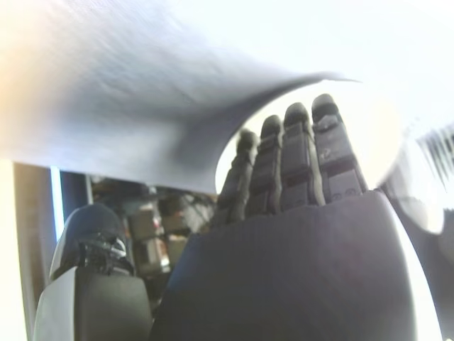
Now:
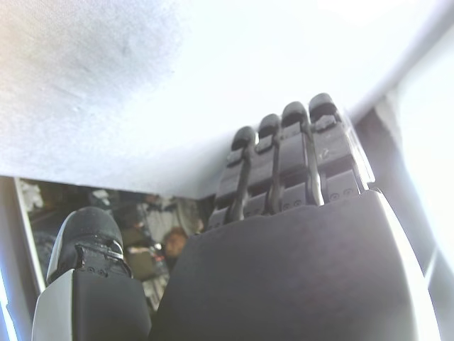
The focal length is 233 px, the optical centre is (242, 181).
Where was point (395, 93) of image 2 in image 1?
out of view
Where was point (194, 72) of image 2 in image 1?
[326, 75]
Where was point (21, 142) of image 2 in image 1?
[114, 143]
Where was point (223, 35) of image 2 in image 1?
[387, 30]
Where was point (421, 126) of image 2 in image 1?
out of view
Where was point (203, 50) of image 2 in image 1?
[354, 48]
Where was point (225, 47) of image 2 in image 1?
[379, 46]
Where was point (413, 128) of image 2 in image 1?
out of view
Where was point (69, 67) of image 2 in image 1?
[195, 64]
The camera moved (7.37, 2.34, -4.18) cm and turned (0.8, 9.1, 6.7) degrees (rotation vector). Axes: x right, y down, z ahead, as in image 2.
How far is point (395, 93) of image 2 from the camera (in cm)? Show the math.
In image 1: out of view, so can't triangulate
Estimated depth ≈ 53.0 cm
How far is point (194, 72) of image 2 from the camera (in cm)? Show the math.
In image 1: (326, 75)
Lens distortion: small
Without the rotation = (326, 75) rotated by (-0.8, -9.1, -6.7) degrees = (274, 76)
Parallax in x = 274 − 194 = 80 px
Pixels from centre = 274 − 242 = 32 px
Depth = (focal length × move right − pixels from centre × move ahead) / parallax = (233 × 7.37 − 32 × (-4.18)) / 80 = (1717.21 − (-133.76)) / 80 = 1850.97 / 80 = 23.1 cm
